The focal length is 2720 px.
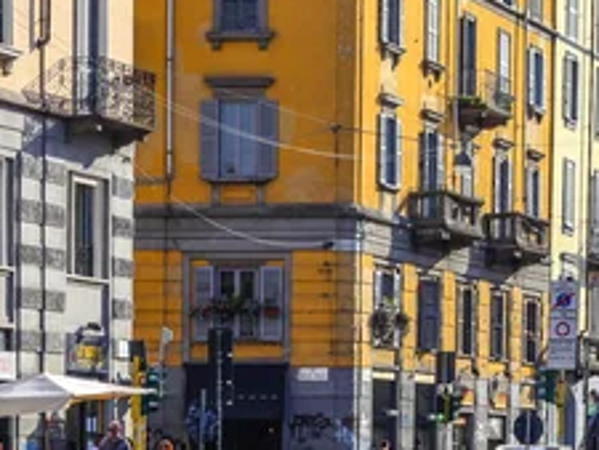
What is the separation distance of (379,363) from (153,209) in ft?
20.3

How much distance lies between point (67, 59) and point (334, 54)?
1499cm

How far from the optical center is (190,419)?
57852 mm

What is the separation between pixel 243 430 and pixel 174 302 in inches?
126

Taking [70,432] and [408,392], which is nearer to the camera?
[70,432]

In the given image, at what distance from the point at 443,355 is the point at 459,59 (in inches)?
538

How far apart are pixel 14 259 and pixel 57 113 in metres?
2.72

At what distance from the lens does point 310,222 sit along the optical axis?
194 ft

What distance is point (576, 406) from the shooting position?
74.2 metres

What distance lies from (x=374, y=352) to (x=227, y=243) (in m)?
4.12

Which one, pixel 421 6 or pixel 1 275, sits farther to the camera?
pixel 421 6

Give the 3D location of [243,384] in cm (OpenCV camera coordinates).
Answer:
(-121, 347, 5906)

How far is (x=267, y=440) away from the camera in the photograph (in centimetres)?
5941

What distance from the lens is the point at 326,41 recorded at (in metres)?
59.5

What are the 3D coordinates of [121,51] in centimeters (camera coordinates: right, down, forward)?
(-310, -301, 4751)

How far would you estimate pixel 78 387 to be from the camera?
36.8 meters

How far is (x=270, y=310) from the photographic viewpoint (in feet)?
194

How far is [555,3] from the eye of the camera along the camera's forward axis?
73.3 m

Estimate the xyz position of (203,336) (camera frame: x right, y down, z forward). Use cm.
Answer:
(-209, 244, 5927)

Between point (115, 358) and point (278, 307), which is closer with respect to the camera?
point (115, 358)

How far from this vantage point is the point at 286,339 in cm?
5915
